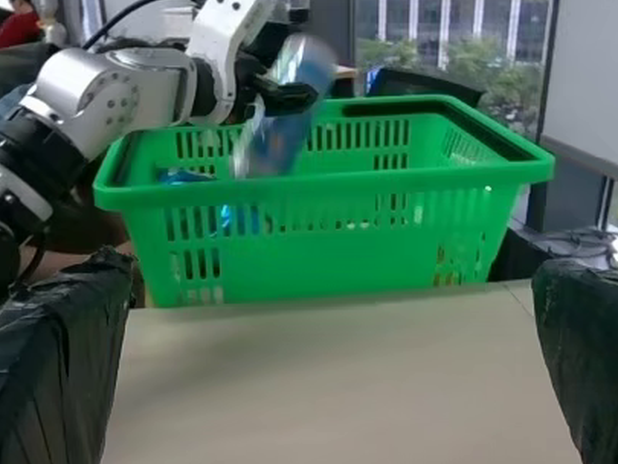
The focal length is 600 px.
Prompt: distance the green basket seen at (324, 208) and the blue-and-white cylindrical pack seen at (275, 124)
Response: 9.7 centimeters

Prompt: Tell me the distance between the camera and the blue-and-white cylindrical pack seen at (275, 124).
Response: 55.4 centimeters

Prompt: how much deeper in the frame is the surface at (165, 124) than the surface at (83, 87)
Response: 7.2 centimeters

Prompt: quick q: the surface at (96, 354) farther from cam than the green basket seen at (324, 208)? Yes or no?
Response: no

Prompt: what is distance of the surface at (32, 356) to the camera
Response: 6.4 centimeters

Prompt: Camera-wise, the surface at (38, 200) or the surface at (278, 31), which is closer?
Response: the surface at (38, 200)

